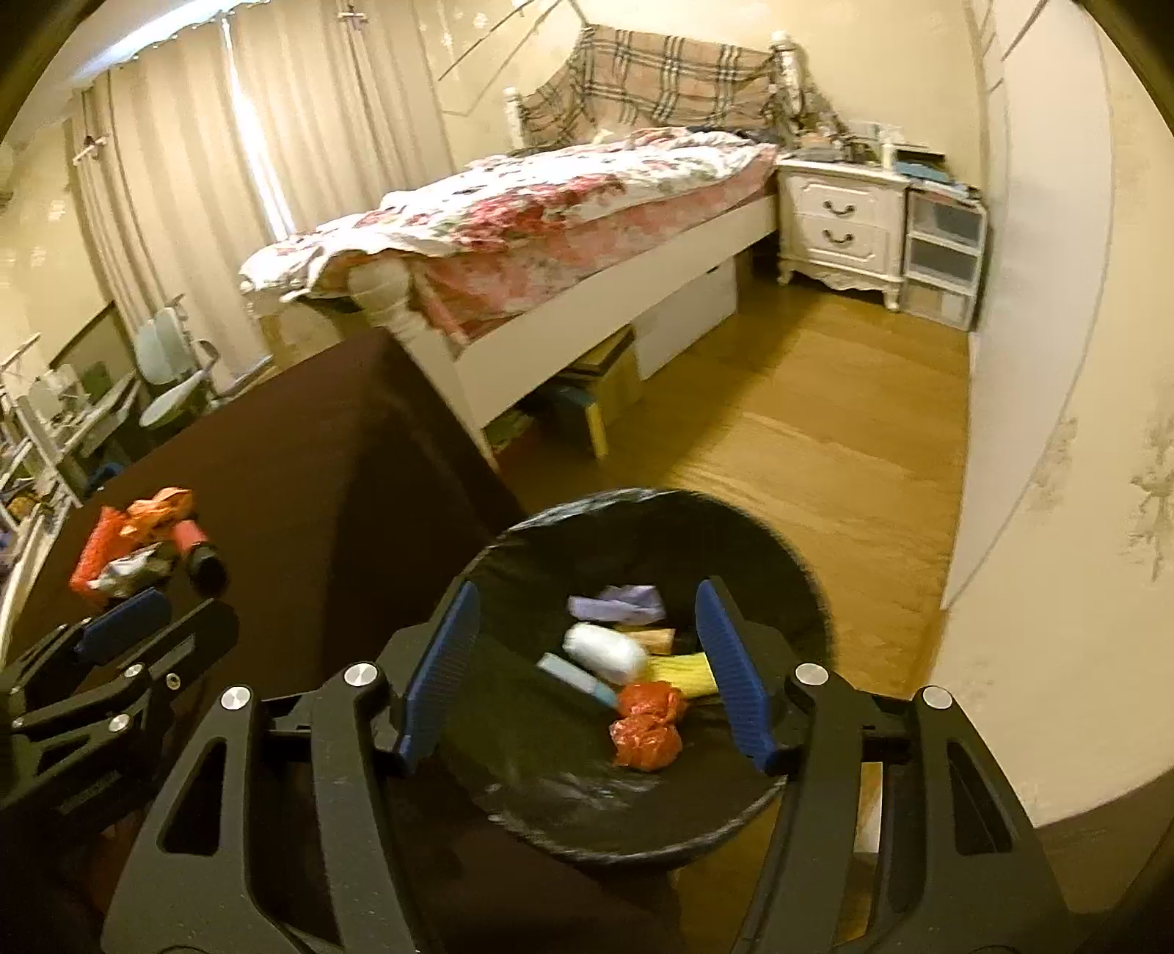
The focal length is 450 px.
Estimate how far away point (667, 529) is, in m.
0.343
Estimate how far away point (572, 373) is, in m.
1.023
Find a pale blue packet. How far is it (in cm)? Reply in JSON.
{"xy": [577, 679], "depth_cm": 32.0}
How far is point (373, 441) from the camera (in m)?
0.266
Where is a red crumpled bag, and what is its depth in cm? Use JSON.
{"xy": [648, 723], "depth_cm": 28.2}
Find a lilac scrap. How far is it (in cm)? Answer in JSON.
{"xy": [621, 604], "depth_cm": 35.3}
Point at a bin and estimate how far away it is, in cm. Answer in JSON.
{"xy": [514, 544], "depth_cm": 34.8}
